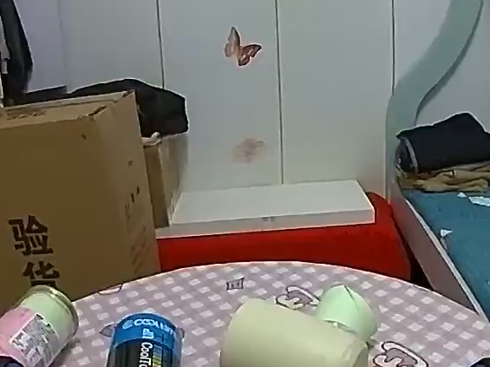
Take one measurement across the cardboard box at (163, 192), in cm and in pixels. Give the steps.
Actual size ≈ 28.0 cm
Edge pixels: (163, 137), (163, 226)
Apparent size = 226 - 137 = 89 px
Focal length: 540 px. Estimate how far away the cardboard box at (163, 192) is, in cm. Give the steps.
Distance = focal length * actual size / apparent size = 540 * 28.0 / 89 = 169.9 cm
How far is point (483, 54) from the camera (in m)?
1.717
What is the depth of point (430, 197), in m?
1.572
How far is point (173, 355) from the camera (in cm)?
43.8
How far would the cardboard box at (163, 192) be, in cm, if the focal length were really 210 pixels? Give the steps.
Distance = focal length * actual size / apparent size = 210 * 28.0 / 89 = 66.1 cm
